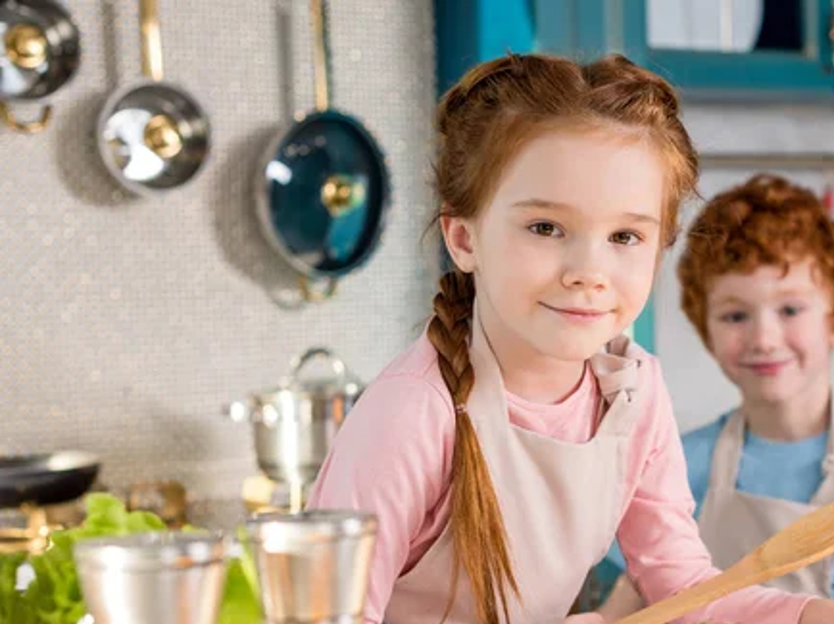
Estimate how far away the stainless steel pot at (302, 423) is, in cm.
234.4
